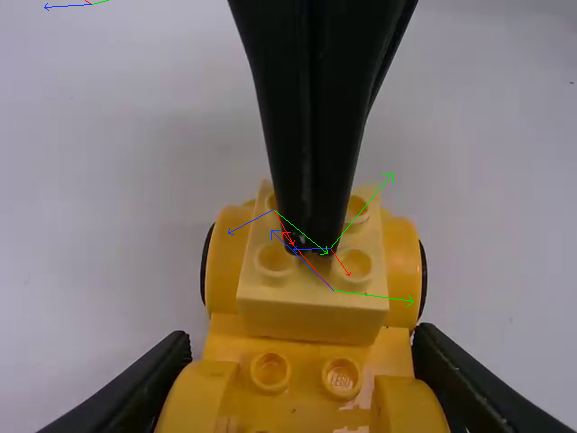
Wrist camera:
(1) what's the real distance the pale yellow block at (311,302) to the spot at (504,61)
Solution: Roughly 8.9 inches in a straight line.
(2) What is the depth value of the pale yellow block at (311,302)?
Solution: It's 3.0 inches away.
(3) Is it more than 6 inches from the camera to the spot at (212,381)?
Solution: No.
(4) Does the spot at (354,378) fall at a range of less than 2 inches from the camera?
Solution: No.
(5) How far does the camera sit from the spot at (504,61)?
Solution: About 8.6 inches from the camera.
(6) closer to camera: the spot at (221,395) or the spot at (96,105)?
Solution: Going with the spot at (221,395).
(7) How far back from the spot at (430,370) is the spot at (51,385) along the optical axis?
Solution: Depth difference is 0.9 inches.
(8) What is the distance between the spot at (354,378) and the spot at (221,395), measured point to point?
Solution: Looks like 1.2 inches.
